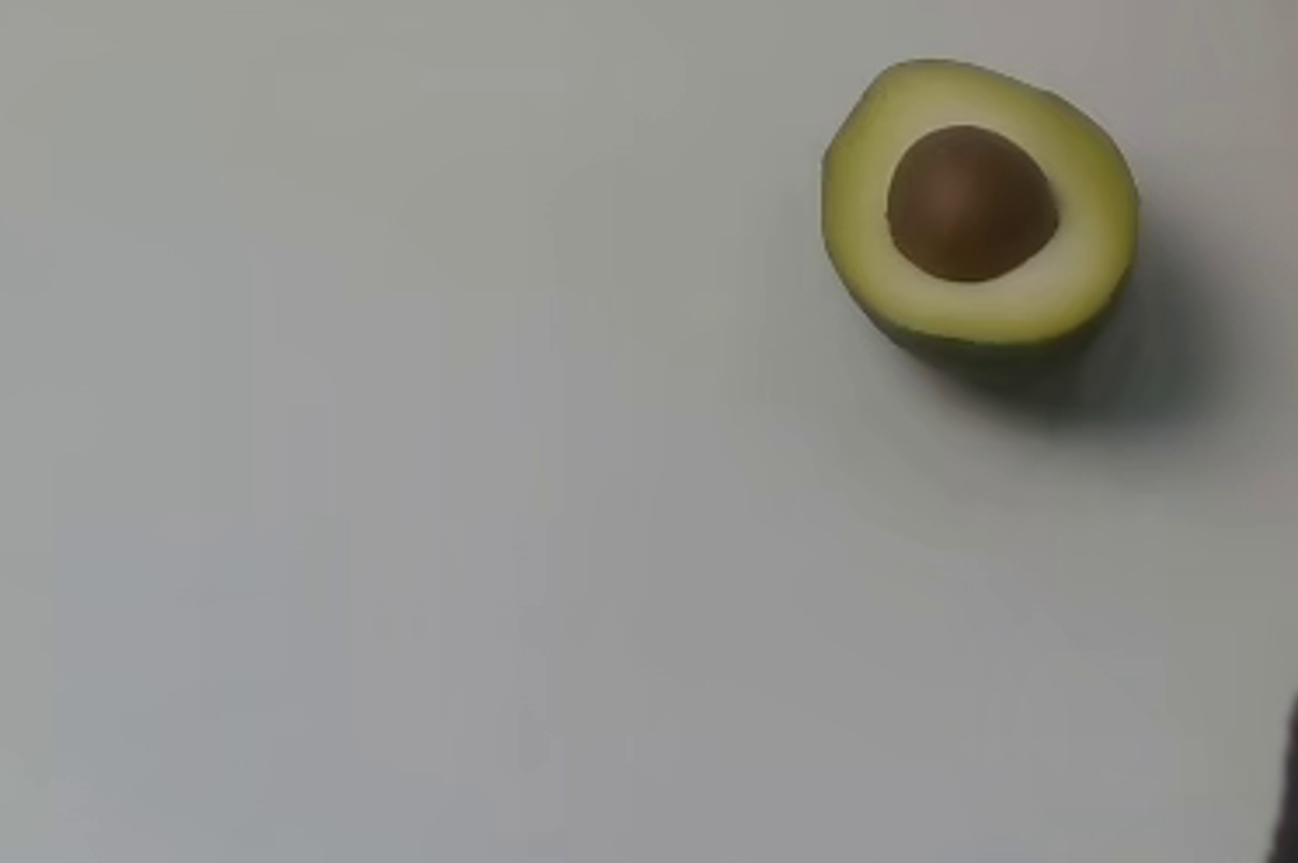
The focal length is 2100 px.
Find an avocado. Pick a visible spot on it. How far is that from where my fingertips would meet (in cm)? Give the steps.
Where the fingertips would meet: at (575, 764), depth ≈ 12.4 cm
Avocado: at (983, 203), depth ≈ 41.0 cm
Forward = object depth − fingertip depth = 41.0 − 12.4 = 28.6 cm
Right of the fingertips ≈ 8.7 cm
Down from the fingertips ≈ -3.9 cm
Straight-line distance = √(forward² + right² + down²) = √(28.6² + 8.7² + (-3.9)²) = 30.1 cm
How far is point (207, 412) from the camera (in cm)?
43.9
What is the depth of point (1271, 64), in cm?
50.3
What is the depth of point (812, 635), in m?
0.41
